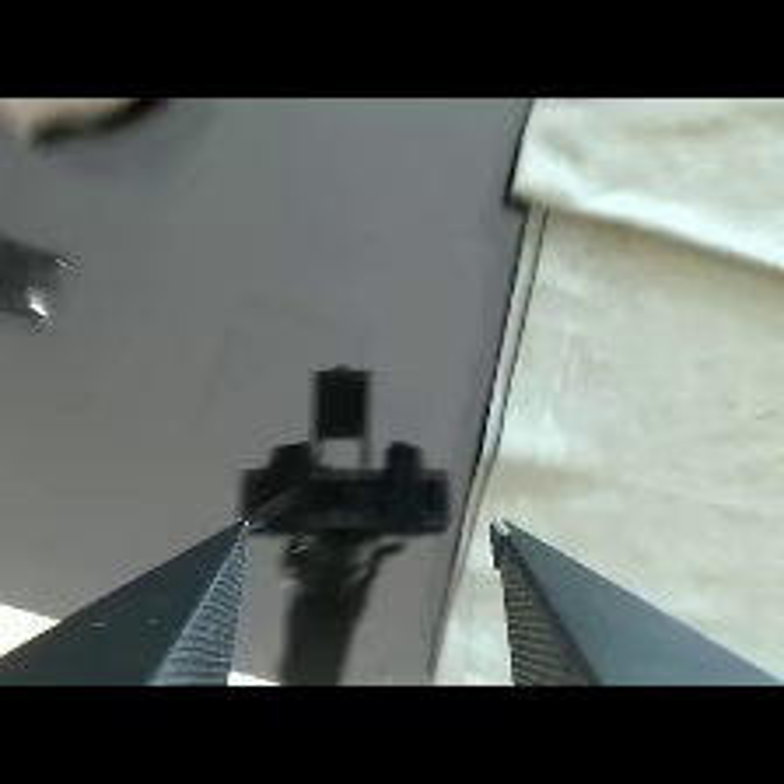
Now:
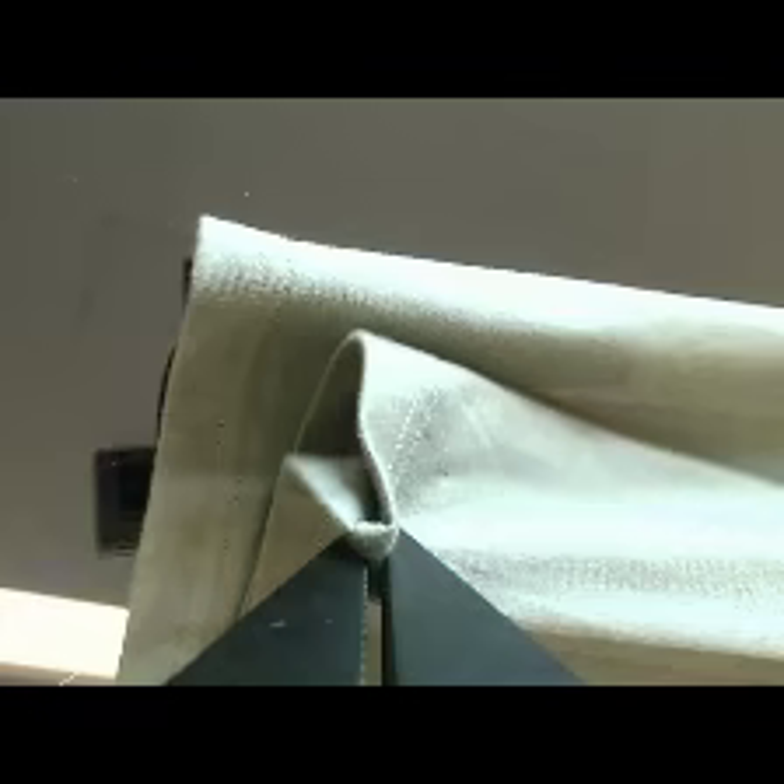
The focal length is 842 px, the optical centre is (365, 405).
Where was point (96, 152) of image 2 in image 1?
[314, 168]
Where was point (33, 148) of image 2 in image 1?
[276, 164]
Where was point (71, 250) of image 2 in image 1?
[291, 228]
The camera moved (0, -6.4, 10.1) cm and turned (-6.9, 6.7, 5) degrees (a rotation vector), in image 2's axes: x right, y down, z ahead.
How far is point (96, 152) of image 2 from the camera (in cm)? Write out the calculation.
In image 1: (314, 168)
Lens distortion: small
With the camera's turn undone = (314, 168) rotated by (6.9, -6.7, -5) degrees = (183, 60)
Parallax in y = 60 - 152 = -92 px
Pixels from centre = 60 - 405 = -345 px
Depth = (focal length × move down - pixels from centre × move ahead) / parallax = (842 × (-6.4) - (-345) × 10.1) / (-92) = (-5388.8 - (-3484.5)) / (-92) = -1904.3 / (-92) = 20.7 cm
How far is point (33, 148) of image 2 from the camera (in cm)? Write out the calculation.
In image 1: (276, 164)
Lens distortion: small
With the camera's turn undone = (276, 164) rotated by (6.9, -6.7, -5) degrees = (142, 57)
Parallax in x = 142 - 33 = 109 px
Pixels from centre = 142 - 365 = -223 px
Depth = (focal length × move right - pixels from centre × move ahead) / parallax = (842 × 0 - (-223) × 10.1) / 109 = (0 - (-2252.3)) / 109 = 2252.3 / 109 = 20.7 cm
